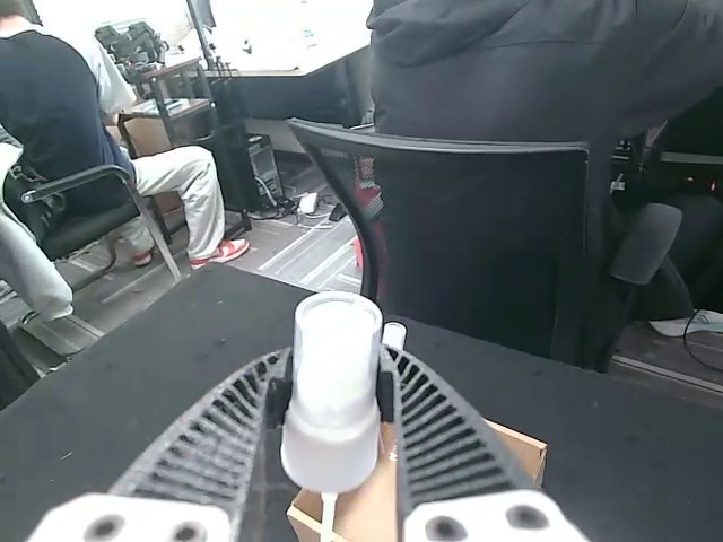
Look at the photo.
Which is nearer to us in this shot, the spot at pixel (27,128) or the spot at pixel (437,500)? the spot at pixel (437,500)
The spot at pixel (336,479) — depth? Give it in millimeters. 129 mm
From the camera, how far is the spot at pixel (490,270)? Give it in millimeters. 777 mm
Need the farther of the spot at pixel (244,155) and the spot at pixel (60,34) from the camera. the spot at pixel (244,155)
